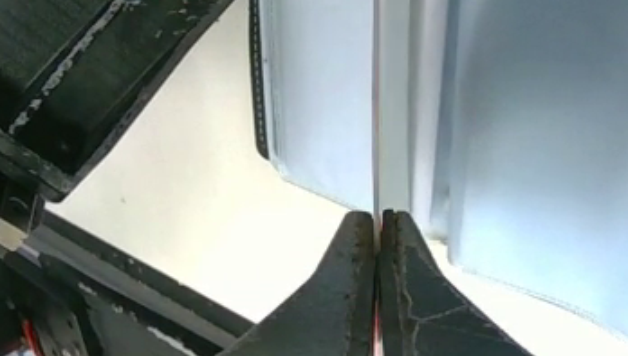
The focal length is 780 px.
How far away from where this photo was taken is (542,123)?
0.171 m

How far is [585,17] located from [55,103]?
144 millimetres

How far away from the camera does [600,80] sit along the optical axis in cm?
15.5

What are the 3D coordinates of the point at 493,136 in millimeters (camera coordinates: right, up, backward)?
(43, 10, -184)

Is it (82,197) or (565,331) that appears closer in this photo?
(565,331)

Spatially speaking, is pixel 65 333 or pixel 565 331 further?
pixel 65 333

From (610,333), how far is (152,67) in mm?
144

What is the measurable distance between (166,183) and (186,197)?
0.047 feet

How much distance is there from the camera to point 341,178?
230 millimetres

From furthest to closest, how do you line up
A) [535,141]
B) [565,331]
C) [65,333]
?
[65,333], [565,331], [535,141]

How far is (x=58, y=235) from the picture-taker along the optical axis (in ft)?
1.474

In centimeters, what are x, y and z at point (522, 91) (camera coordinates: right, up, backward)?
(4.7, 2.0, -17.2)

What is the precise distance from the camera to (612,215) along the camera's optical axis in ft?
0.543

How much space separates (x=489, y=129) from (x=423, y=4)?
34 millimetres

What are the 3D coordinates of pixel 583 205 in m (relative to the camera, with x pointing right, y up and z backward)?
(0.061, -0.006, -0.171)

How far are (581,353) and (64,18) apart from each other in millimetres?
164

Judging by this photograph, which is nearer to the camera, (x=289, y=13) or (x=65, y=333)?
(x=289, y=13)

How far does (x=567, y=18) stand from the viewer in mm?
157

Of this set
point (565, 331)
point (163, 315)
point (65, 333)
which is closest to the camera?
point (565, 331)

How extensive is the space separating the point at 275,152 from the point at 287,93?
0.080 feet

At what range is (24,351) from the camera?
52.9 cm

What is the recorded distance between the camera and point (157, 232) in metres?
0.359

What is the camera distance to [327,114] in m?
0.225
